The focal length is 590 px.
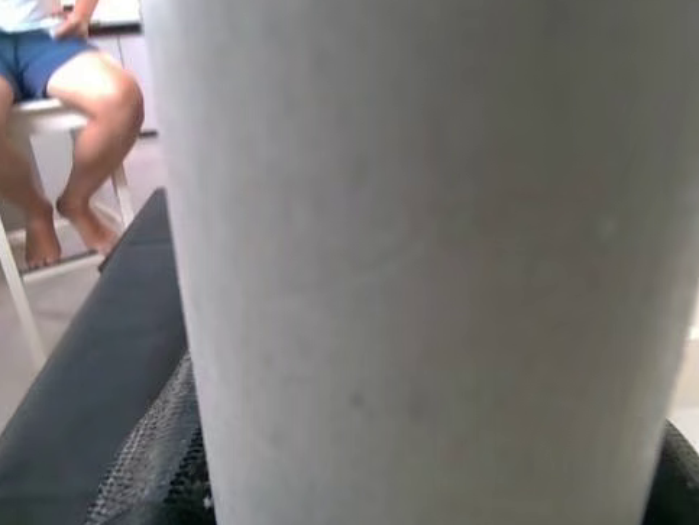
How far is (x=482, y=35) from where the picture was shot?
0.038 meters

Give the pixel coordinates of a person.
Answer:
[10,36]

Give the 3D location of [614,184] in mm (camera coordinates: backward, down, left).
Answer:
(-44, -6, -20)

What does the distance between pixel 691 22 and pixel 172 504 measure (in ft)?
0.199

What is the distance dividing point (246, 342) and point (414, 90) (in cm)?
2.7

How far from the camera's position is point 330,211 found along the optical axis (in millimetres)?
44

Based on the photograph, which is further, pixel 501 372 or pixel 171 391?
pixel 171 391

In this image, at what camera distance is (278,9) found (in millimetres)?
40

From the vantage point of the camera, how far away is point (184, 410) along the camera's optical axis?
0.066 metres

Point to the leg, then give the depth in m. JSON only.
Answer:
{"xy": [446, 239], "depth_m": 0.044}

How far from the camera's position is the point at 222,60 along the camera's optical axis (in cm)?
4.3

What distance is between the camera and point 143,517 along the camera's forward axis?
0.057 metres

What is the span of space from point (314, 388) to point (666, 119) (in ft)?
0.115

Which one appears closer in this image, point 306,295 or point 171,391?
point 306,295

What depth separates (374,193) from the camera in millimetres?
43

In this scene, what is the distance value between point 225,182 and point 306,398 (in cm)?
2.0

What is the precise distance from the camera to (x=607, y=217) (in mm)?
45

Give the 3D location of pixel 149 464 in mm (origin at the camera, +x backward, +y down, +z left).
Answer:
(-60, 21, 21)
